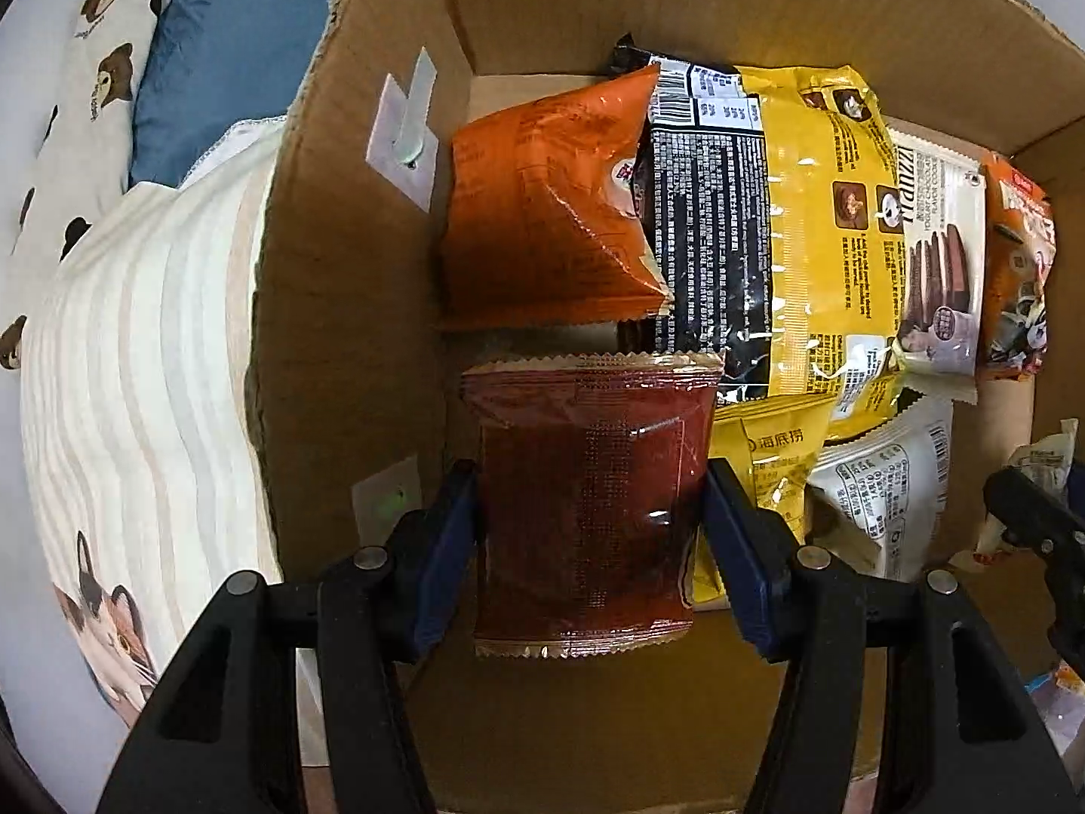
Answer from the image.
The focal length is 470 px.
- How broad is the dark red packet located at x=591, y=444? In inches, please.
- Close to 2.0 in.
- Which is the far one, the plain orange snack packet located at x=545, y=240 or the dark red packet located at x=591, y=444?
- The farther one is the plain orange snack packet.
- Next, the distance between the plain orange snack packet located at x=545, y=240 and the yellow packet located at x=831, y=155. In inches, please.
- That's roughly 4.2 in.
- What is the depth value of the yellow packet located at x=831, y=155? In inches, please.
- Close to 5.6 in.
